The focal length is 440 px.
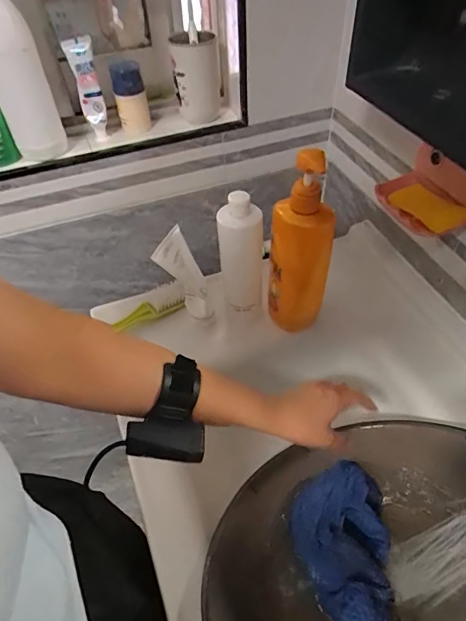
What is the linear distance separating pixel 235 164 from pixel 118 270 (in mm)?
308

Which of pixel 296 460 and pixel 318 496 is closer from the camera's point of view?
pixel 318 496

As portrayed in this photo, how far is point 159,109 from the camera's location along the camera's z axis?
0.772 metres

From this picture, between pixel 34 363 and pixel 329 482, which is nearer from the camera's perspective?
pixel 34 363

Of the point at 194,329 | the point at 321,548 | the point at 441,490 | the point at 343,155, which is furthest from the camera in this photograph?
the point at 343,155

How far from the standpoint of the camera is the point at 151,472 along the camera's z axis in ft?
1.728

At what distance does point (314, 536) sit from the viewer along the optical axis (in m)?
0.487

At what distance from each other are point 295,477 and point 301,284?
258 millimetres

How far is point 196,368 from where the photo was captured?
0.426m

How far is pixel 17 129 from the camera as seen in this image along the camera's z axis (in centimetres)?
67.8

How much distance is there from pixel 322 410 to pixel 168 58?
2.070ft

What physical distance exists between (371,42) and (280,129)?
26.2cm

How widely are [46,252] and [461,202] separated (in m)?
0.678

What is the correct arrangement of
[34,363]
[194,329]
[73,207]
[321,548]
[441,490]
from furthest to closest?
1. [73,207]
2. [194,329]
3. [441,490]
4. [321,548]
5. [34,363]

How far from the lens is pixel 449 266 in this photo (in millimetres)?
661

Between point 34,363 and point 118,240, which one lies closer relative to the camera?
point 34,363

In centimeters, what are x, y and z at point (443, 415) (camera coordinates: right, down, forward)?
(28.5, 14.3, 57.1)

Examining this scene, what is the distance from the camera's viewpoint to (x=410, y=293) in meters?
0.739

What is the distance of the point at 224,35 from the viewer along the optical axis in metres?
0.770

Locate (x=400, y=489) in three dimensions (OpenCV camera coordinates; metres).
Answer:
(0.219, 0.234, 0.548)

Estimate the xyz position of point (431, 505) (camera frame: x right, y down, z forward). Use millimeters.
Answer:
(253, 249, 531)

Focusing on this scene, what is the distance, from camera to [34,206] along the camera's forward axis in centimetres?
73.1

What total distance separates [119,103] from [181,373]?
54.3 cm
